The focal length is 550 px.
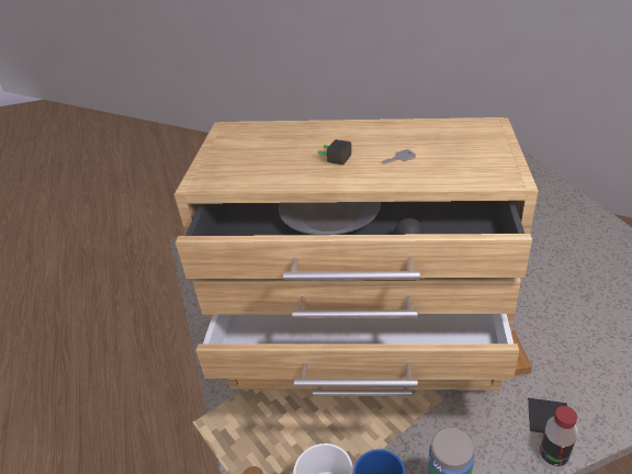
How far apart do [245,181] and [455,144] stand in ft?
1.034

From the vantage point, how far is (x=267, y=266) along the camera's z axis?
70.4 cm

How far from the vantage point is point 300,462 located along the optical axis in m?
0.796

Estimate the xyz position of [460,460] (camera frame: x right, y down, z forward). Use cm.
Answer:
(18.7, 29.0, 69.5)

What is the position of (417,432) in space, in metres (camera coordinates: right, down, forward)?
(0.167, 0.323, 0.889)

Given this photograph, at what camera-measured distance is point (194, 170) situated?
0.798 meters

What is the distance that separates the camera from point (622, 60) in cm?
241.5

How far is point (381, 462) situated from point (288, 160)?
45.1cm

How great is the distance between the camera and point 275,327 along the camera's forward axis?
865mm

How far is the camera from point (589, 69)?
250.7 cm

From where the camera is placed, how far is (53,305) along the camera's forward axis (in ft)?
8.737

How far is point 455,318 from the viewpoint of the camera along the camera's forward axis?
2.764ft

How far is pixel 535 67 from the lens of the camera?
8.619ft

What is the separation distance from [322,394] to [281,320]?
148 millimetres

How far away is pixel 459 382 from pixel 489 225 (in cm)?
30.5

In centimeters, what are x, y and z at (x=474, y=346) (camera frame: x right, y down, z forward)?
(21.3, 14.7, 71.8)
